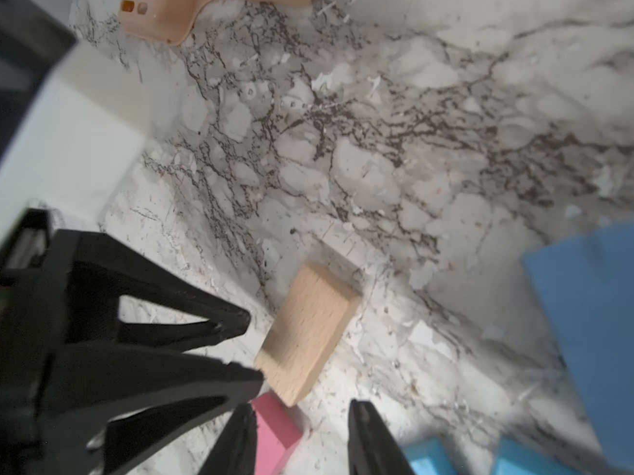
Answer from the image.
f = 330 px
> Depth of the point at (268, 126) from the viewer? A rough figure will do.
The camera is 185 millimetres from the point at (268, 126).
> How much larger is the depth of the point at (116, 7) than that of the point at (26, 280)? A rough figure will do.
Looks like 175 millimetres.
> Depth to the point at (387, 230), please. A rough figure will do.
The camera is 149 millimetres from the point at (387, 230).
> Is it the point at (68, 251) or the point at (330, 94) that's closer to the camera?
The point at (68, 251) is closest.
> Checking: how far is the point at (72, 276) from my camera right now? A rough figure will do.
112 millimetres.
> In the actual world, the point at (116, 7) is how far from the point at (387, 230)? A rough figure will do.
Around 307 millimetres.
